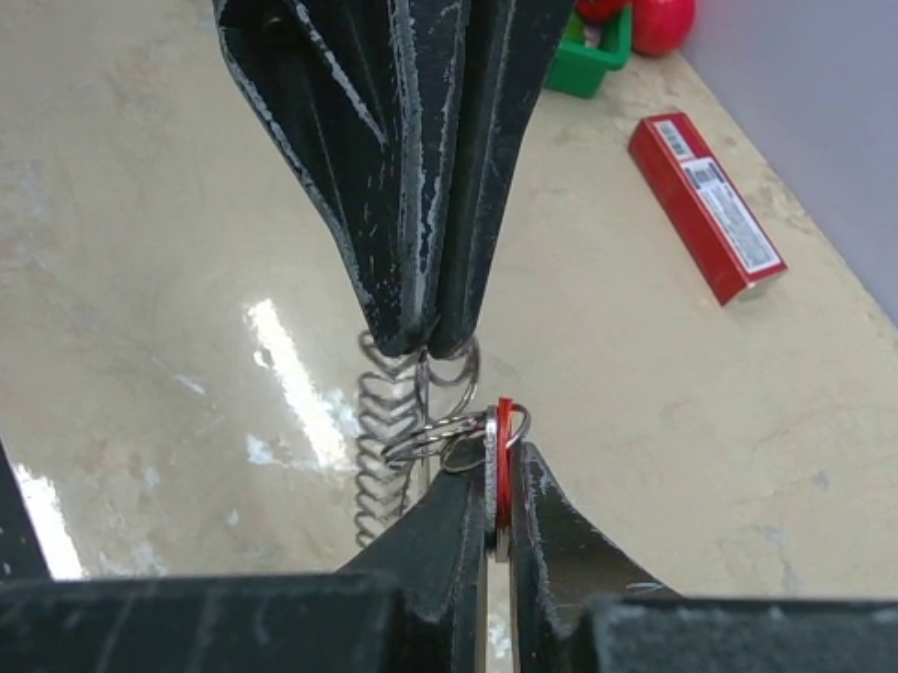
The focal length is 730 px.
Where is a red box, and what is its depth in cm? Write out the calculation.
Location: (738, 260)
Edge pixels: (671, 222), (733, 185)
Apparent span = sqrt((733 - 671)^2 + (222 - 185)^2) = 72 px
True span: about 6.2 cm
Depth = focal length * true span / apparent span = 730 * 6.2 / 72 = 62.9 cm
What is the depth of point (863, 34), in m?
0.608
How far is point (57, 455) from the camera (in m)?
0.467
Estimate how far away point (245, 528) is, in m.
0.474
